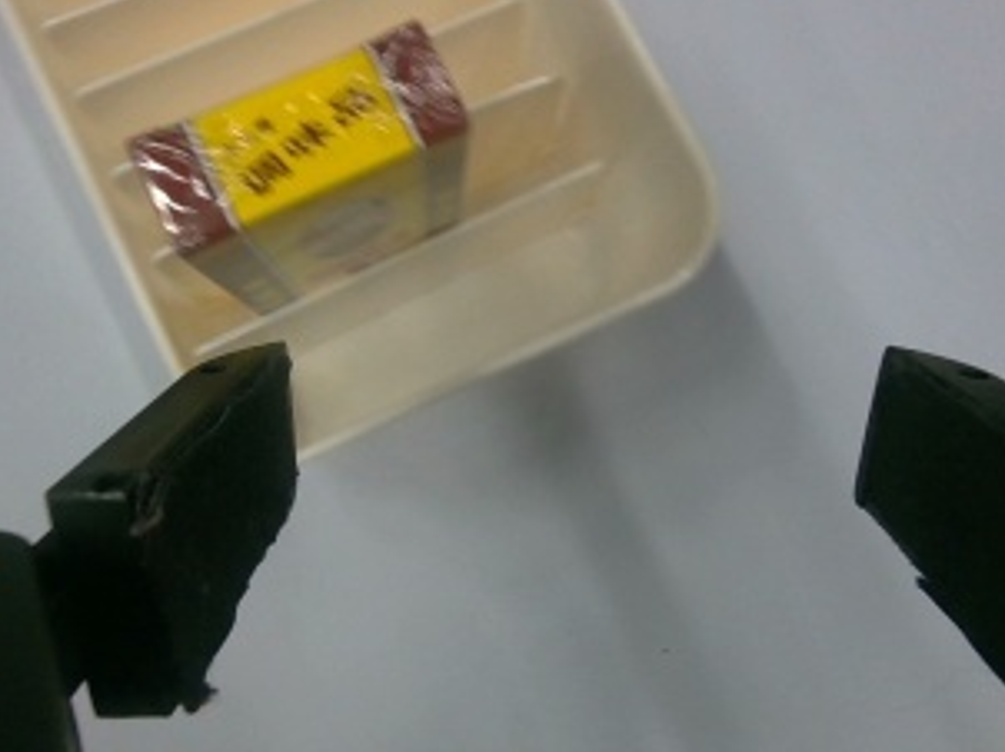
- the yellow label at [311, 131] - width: 21 millimeters
